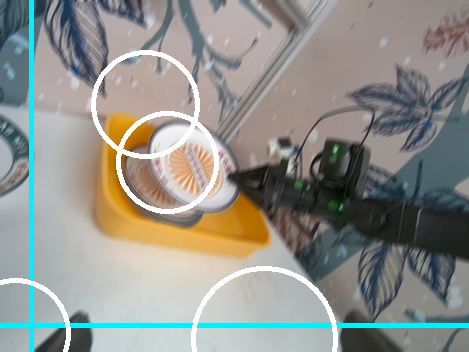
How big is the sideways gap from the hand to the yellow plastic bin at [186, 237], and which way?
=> left 1.6 inches
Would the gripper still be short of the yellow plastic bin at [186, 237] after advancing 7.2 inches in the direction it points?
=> yes
